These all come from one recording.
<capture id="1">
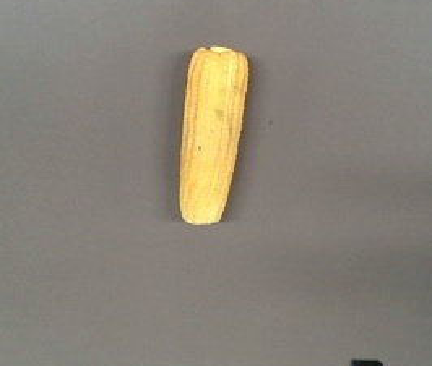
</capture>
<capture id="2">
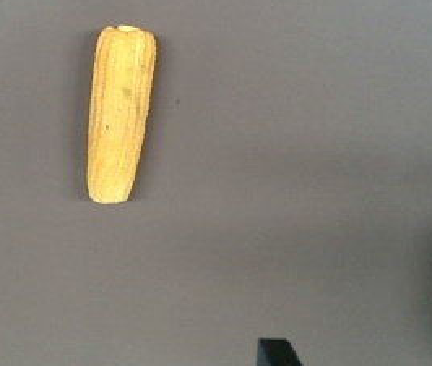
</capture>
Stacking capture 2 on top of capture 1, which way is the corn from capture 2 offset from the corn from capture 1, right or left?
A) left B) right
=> A
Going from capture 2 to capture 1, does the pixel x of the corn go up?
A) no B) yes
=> B
